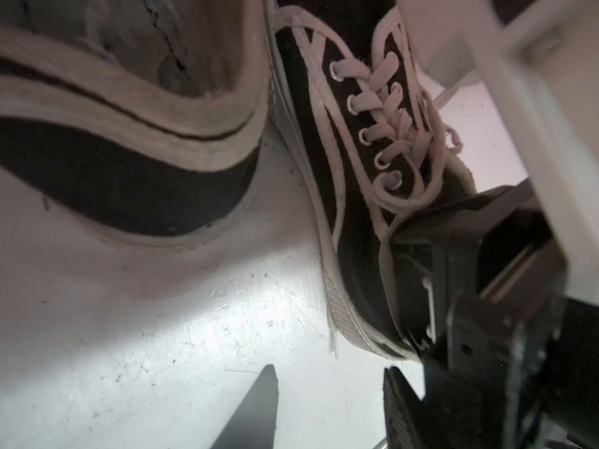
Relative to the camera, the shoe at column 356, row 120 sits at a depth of 12.4cm.
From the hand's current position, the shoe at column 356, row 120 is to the right.
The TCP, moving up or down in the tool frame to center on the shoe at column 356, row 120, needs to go 7.6cm up.
